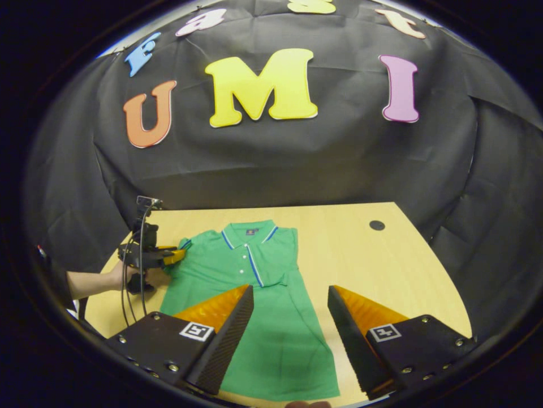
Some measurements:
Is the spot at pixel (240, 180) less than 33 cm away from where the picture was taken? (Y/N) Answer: N.
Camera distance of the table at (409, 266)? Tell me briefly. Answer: From where the picture was taken, the table at (409, 266) is about 33.9 cm away.
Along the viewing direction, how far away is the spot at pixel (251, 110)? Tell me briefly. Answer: Relative to the camera, the spot at pixel (251, 110) sits at a depth of 50.0 cm.
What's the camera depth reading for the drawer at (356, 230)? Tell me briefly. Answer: I can't see the drawer here.
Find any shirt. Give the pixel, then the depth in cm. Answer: (262, 306), 33.3 cm
